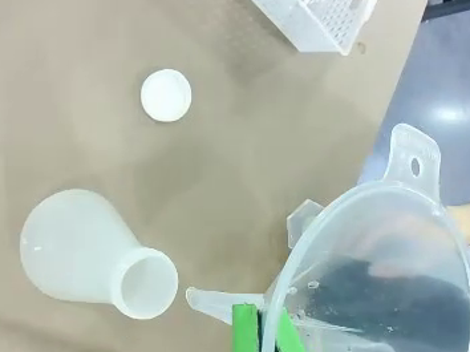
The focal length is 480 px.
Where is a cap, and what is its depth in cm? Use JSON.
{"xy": [167, 94], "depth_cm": 47.8}
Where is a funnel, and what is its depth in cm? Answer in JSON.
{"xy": [392, 275], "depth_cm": 18.7}
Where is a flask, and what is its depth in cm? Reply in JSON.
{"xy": [93, 255], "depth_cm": 32.7}
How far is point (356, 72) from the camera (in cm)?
65.6
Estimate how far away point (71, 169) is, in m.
0.43
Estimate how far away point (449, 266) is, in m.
0.17
